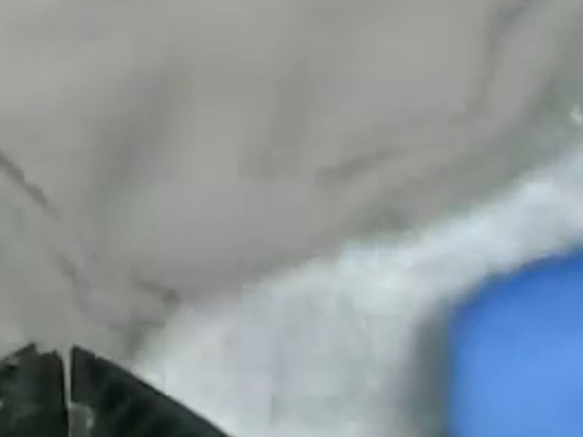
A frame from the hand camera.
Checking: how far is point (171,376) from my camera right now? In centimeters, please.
Looks like 16cm.
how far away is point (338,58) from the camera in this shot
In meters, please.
Close to 0.13m.
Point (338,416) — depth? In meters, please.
The depth is 0.17m.
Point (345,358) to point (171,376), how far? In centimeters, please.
approx 3cm
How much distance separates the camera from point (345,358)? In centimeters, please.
Somewhere near 16cm.
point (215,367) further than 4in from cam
Yes.
